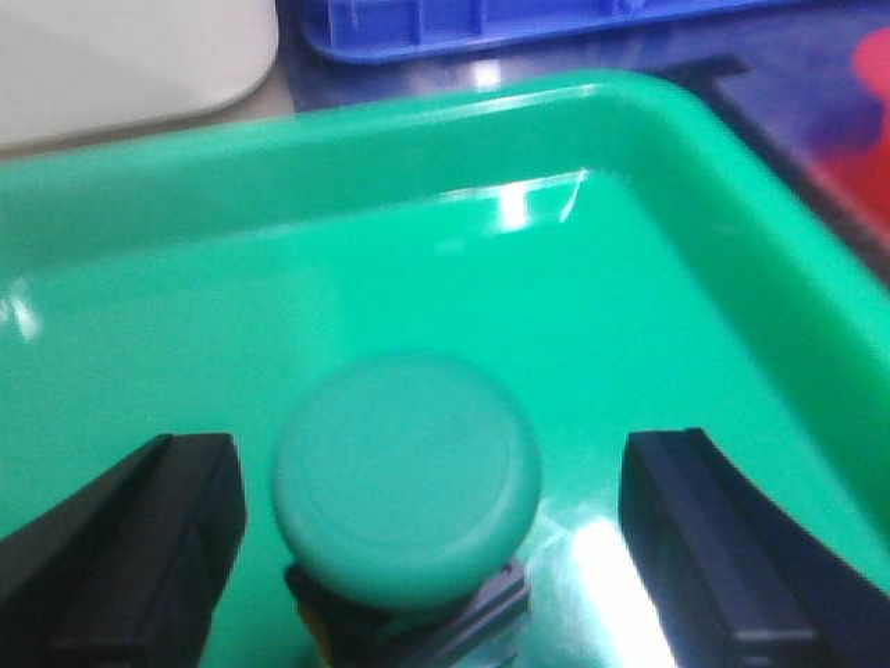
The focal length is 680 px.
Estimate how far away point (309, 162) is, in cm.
23.7
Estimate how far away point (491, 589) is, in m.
0.120
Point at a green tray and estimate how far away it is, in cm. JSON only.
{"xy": [570, 235], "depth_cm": 23.7}
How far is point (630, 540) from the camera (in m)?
0.100
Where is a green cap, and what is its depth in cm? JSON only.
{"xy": [409, 466], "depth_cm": 9.6}
